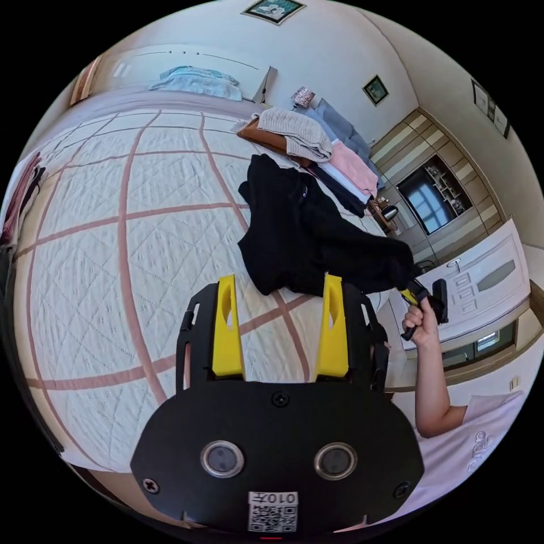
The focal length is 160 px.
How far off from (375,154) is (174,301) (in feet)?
14.606

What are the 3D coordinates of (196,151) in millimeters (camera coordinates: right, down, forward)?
(-182, -300, 283)

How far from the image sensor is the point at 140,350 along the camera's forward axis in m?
0.118

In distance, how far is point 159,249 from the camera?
16.7cm

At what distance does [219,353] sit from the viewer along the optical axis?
6.7 cm

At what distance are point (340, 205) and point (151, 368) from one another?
0.699m

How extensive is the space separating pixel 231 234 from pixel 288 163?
0.455m

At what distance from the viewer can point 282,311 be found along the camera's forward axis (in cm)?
22.4

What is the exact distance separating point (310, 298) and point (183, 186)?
293 millimetres

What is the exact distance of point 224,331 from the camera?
77 millimetres

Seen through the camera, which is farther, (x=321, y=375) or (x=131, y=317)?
(x=131, y=317)

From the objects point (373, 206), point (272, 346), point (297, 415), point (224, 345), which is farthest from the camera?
point (373, 206)

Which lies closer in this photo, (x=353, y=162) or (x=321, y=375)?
(x=321, y=375)

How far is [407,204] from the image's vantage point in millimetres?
2424

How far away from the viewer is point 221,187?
26.7cm

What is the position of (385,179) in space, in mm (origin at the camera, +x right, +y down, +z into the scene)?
(2470, -2154, 2602)

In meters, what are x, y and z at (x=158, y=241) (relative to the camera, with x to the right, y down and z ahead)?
(-0.146, -0.046, 0.169)

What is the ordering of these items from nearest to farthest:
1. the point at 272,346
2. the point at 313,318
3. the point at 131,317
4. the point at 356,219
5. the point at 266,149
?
1. the point at 131,317
2. the point at 272,346
3. the point at 313,318
4. the point at 266,149
5. the point at 356,219

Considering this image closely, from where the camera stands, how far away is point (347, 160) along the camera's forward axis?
52.2 cm

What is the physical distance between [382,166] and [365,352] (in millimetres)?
4272

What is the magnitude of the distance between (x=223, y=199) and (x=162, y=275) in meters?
0.172

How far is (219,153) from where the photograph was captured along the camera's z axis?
1.053ft

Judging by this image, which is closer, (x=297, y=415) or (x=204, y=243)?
(x=297, y=415)
